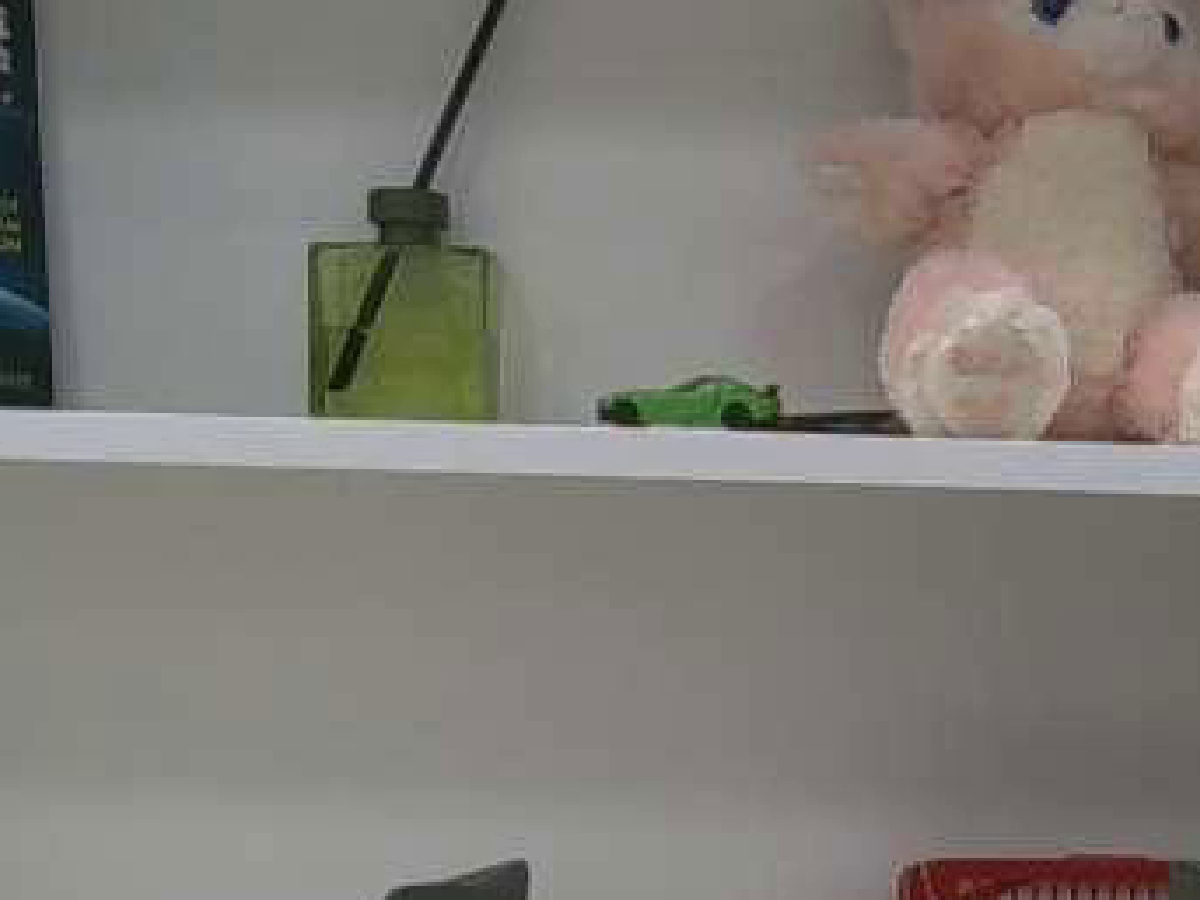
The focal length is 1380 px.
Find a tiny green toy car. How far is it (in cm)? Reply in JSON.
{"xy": [711, 397], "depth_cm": 60.0}
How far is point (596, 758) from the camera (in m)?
0.756
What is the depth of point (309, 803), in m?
0.754
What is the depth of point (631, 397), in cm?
55.7
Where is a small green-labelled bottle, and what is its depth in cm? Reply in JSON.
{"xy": [407, 299], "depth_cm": 69.1}
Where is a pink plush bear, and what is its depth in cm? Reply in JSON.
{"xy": [1061, 187], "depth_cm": 62.0}
